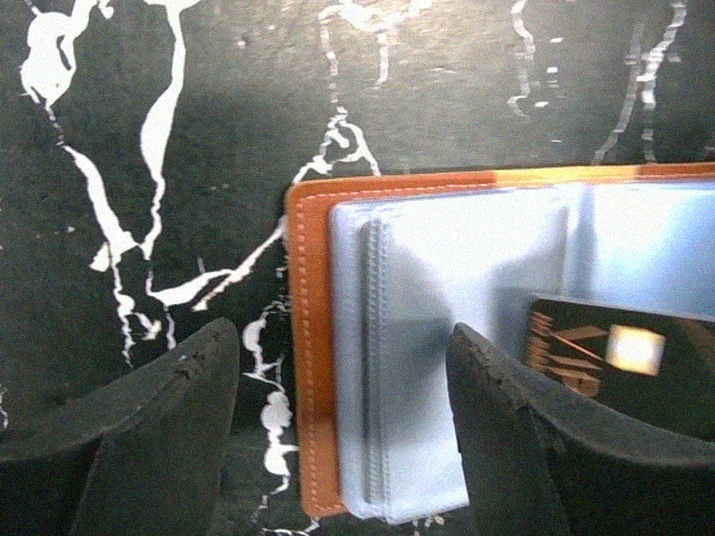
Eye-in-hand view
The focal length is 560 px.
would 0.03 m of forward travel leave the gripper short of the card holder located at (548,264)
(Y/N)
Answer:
N
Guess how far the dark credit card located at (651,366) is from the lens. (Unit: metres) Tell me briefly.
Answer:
It's roughly 0.131 m from the lens.
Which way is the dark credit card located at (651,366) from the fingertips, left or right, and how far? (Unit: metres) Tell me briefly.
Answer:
0.074 m to the right or so.
